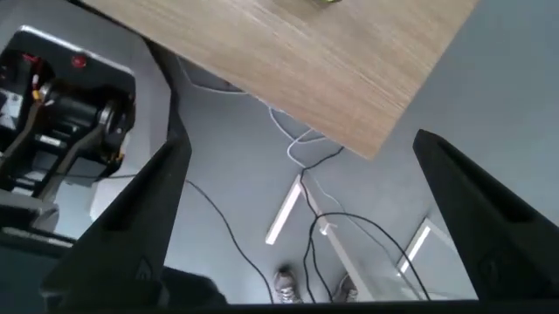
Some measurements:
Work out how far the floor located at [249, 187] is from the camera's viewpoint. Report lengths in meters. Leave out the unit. 1.151
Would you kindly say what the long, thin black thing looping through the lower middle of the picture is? It appears to be a black cable.
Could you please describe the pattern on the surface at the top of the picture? It has a light brown wood-grain pattern.
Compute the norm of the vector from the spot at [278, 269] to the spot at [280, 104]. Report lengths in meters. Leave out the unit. 1.120
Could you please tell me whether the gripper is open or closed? The gripper is open, with a wide gap between its two dark fingers.
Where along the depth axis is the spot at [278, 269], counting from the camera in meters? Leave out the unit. 1.282
